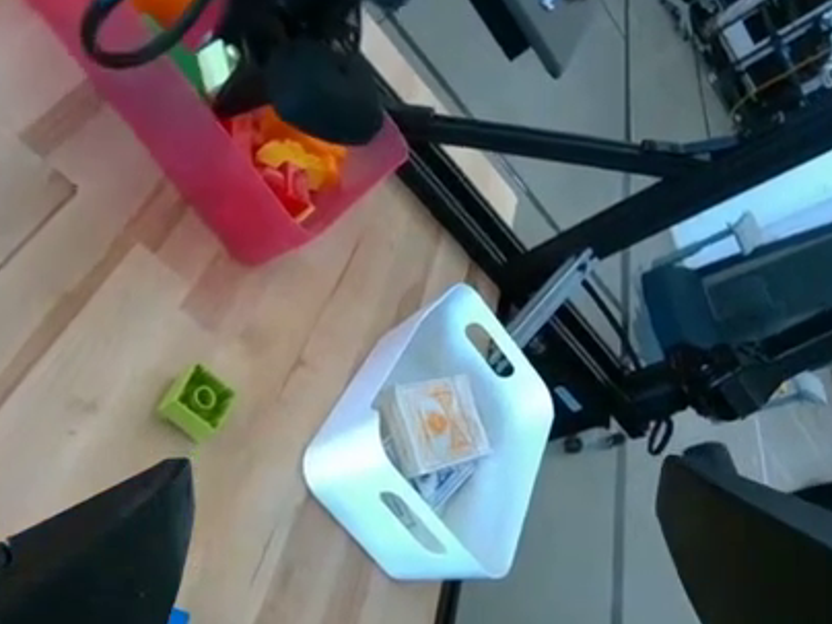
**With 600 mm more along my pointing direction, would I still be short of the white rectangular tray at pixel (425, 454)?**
nope

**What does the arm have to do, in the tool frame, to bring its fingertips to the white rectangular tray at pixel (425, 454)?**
right 27 mm / down 164 mm / forward 326 mm

